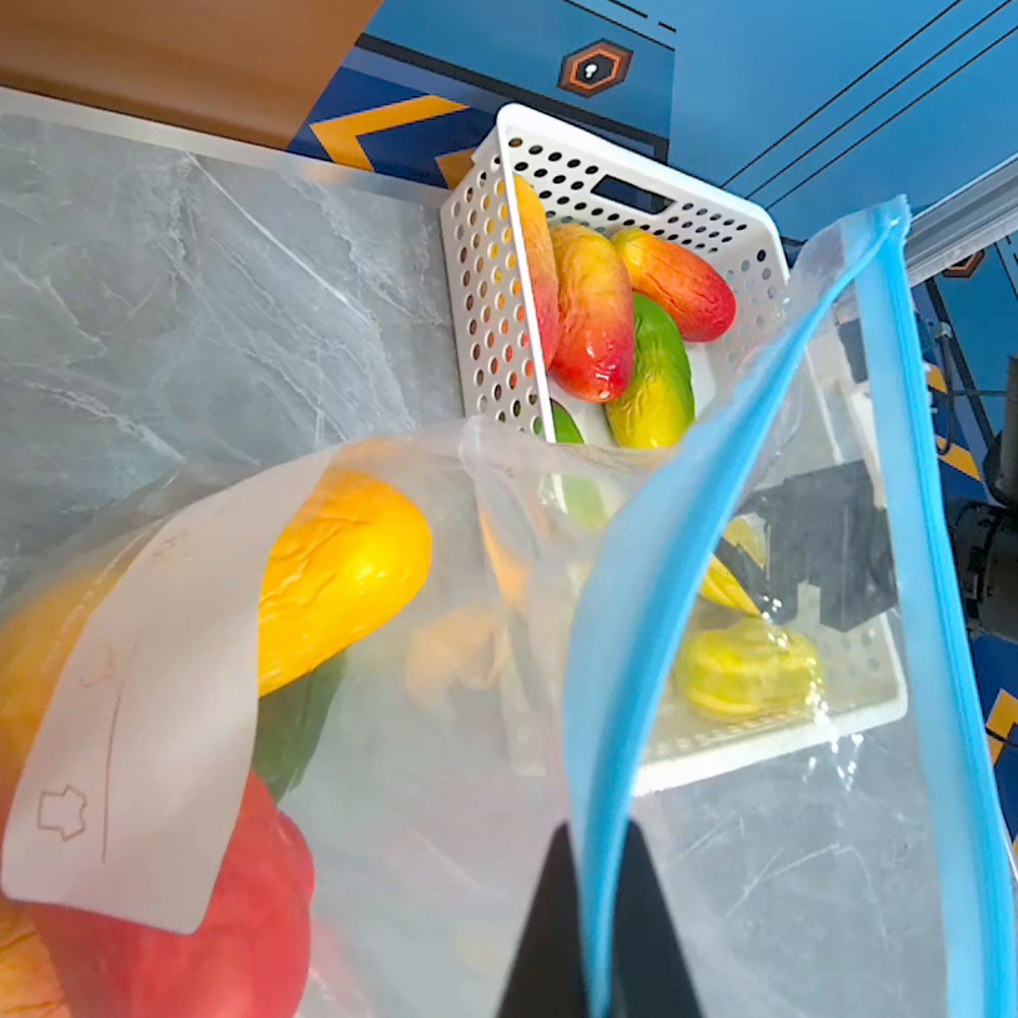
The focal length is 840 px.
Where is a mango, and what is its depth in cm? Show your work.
Pixel: (673, 275)
Endpoints: (625, 229), (726, 331)
Apparent size = √((726 - 625)² + (331 - 229)²) = 144 px
Actual size ≈ 10.2 cm
Distance from the camera = focal length × actual size / apparent size = 840 × 10.2 / 144 = 59.5 cm
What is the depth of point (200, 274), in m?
0.408
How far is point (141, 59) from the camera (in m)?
0.408
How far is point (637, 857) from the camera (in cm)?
8.7
